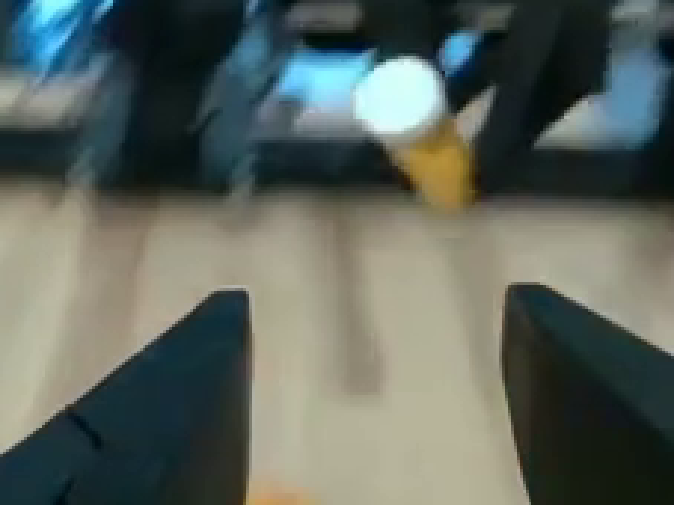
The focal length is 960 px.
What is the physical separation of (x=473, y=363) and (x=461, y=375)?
15 millimetres

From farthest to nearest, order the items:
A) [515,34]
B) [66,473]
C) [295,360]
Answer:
1. [295,360]
2. [515,34]
3. [66,473]

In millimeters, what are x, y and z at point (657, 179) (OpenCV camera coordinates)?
(231, -54, 706)

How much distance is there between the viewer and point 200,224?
0.636 meters

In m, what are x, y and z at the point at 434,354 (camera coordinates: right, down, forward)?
(0.052, 0.055, 0.535)

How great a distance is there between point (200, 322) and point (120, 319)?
0.456 meters

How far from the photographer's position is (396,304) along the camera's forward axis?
575 mm

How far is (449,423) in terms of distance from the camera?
487 millimetres

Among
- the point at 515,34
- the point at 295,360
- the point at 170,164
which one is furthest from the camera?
the point at 170,164

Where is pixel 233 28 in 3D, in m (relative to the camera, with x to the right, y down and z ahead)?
(-0.069, -0.146, 0.616)

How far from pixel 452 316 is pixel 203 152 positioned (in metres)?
0.210

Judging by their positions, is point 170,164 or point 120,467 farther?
point 170,164

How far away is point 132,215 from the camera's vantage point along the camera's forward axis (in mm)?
640

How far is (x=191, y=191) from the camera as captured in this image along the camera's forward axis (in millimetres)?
667

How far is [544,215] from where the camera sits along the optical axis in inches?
27.24

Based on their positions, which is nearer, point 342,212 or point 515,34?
point 515,34

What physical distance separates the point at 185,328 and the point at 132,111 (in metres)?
0.576

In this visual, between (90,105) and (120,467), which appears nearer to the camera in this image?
(120,467)

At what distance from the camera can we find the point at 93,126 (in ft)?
2.235

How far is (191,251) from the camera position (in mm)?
605

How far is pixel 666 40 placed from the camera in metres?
0.366

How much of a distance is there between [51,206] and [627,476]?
60.2 cm

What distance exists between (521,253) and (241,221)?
185mm
